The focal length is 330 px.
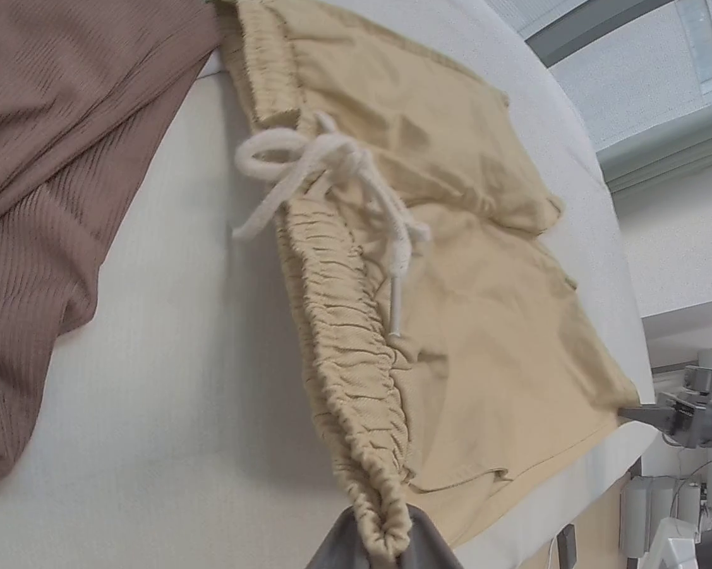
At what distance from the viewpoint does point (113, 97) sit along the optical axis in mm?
126

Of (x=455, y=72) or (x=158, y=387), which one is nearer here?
(x=158, y=387)

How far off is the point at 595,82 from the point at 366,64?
162.8 centimetres

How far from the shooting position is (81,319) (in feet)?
0.361

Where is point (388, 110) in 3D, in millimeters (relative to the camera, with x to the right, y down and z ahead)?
(21, -119, 214)

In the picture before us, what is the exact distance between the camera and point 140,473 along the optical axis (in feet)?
0.350

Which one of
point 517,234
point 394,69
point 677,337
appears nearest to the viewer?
point 394,69

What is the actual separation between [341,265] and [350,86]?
5.97 inches

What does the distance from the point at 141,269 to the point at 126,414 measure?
2.52 inches

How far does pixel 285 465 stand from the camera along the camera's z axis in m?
0.142

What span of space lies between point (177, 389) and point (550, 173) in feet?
2.136

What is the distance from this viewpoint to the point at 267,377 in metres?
0.153

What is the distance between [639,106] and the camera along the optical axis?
47.73 inches

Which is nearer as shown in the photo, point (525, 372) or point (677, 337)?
point (525, 372)

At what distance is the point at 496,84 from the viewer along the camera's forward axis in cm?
51.4

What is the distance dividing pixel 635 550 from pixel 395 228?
290.8cm

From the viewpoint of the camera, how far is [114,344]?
119mm

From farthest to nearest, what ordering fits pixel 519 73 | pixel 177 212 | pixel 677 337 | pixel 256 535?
pixel 677 337 → pixel 519 73 → pixel 177 212 → pixel 256 535

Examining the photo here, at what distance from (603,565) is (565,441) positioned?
7.274ft

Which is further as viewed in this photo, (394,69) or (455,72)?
(455,72)

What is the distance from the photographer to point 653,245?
148.3cm

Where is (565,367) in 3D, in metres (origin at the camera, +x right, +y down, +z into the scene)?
(0.243, 0.090, 0.327)

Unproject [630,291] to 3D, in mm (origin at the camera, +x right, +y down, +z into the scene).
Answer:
(841, -9, 819)
